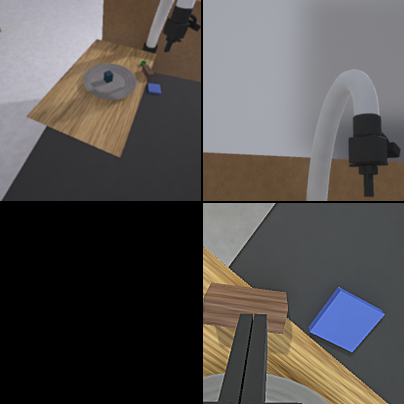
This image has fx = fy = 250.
1. Tell me the distance from the viewpoint to the block at (x=243, y=301). Use cm.
23.0
2. Looking at this photo, what's the depth of the tile at (x=345, y=320)? Use cm.
28.1
3. Tell me which of point (x=305, y=314) and point (x=305, y=379) is more distant from the lens.
point (x=305, y=379)
4. Point (x=285, y=206) nearer to the lens than point (x=221, y=359)? Reply YES or NO.
YES
5. Compute the depth of point (x=335, y=235) in camera coordinates. Use cm.
24.3
